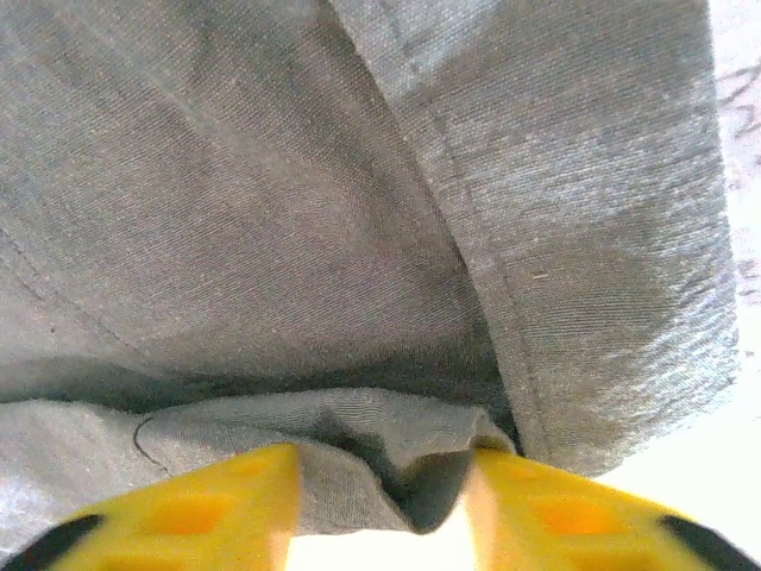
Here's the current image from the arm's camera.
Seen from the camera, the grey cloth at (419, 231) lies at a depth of 9.0 cm.
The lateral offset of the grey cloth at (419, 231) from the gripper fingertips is 0.7 cm to the right.
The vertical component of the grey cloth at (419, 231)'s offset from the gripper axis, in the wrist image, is 4.4 cm up.
